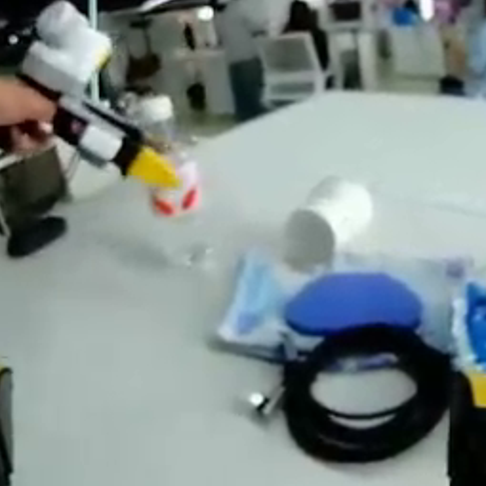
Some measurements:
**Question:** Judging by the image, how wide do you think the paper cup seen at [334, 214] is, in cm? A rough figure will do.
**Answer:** 5 cm

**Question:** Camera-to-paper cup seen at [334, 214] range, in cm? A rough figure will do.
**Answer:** 34 cm

